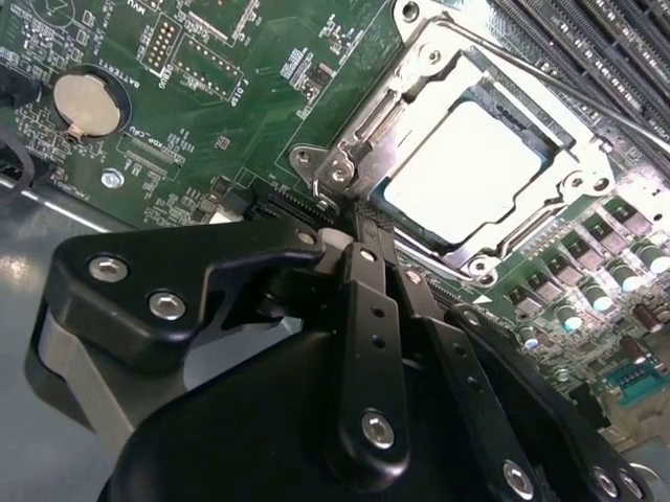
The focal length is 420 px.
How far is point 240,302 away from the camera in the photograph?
0.109m

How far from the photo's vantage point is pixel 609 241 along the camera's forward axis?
16.1 centimetres

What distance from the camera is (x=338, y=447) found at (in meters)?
0.061

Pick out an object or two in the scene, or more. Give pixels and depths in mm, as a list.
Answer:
- cpu [471, 167]: 141 mm
- motherboard socket [356, 141]: 139 mm

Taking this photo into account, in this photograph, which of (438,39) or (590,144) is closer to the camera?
(438,39)

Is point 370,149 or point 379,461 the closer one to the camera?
point 379,461

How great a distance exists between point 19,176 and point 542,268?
20.5 cm

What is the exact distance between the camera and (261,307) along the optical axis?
0.363ft

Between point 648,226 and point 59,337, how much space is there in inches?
7.60

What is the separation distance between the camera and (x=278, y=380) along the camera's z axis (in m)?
0.074

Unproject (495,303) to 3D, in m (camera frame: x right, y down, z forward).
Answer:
(0.074, 0.026, 0.189)

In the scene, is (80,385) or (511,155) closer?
(80,385)

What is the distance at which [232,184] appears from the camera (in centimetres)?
15.3

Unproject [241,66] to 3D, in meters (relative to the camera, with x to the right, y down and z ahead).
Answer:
(-0.029, -0.057, 0.130)

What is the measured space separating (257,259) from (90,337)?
0.128 ft

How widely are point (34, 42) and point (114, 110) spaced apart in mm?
29

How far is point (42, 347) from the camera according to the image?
76 millimetres

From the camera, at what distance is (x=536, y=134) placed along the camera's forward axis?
139mm
